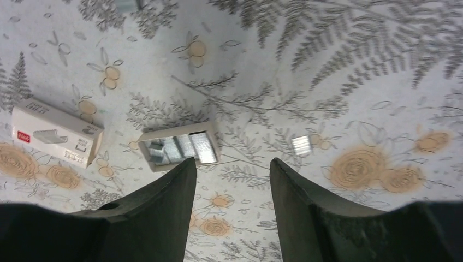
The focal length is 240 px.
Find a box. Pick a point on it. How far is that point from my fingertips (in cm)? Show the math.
Where the fingertips would meet: at (232, 162), depth ≈ 14.9 cm
Box: at (48, 130), depth ≈ 16.5 cm
Ahead = object depth - fingertip depth = 16.5 - 14.9 = 1.6 cm
Right of the fingertips ≈ -12.9 cm
Down from the fingertips ≈ -2.0 cm
Total distance = √(ahead² + right² + down²) = √(1.6² + (-12.9)² + (-2.0)²) = 13.2 cm
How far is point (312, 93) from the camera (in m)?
0.159
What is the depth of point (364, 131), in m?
0.173
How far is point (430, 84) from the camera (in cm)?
15.3
